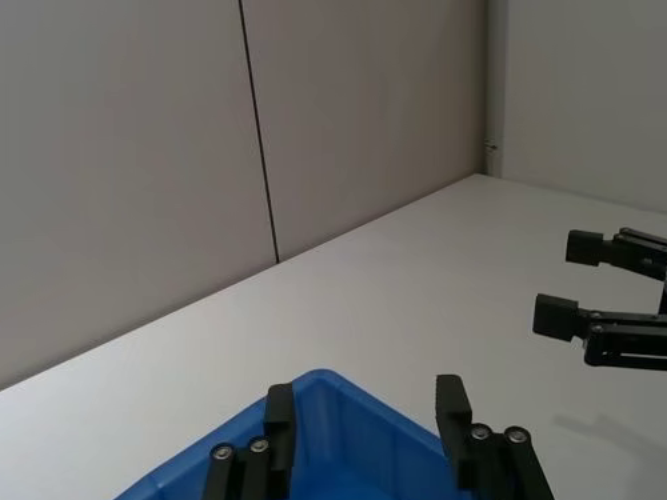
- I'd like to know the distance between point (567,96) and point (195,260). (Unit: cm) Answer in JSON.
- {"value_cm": 54.2}
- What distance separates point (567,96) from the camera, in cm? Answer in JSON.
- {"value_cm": 71.2}
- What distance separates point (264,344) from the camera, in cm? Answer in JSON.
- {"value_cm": 49.7}
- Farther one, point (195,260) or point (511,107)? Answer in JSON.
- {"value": "point (511,107)"}
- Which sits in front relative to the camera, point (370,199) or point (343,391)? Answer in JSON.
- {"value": "point (343,391)"}
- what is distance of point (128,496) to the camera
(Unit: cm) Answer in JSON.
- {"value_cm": 27.0}
